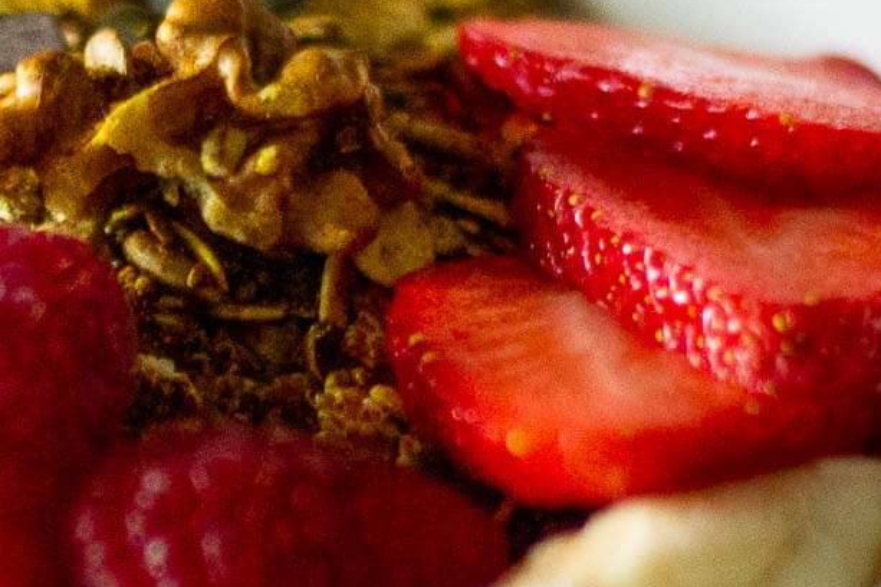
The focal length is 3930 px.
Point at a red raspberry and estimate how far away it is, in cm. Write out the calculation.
Pixel: (263, 541)
Endpoints: (69, 541), (502, 533)
Size in the image = √((502 − 69)² + (541 − 533)²) = 433 px
Physical size ≈ 2.4 cm
Depth = focal length × physical size / size in the image = 3930 × 2.4 / 433 = 21.8 cm
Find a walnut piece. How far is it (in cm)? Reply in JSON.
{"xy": [10, 123], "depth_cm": 24.3}
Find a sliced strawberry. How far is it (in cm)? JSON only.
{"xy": [765, 265], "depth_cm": 24.1}
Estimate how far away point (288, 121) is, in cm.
24.4
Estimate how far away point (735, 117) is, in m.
0.25
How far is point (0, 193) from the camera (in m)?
0.24
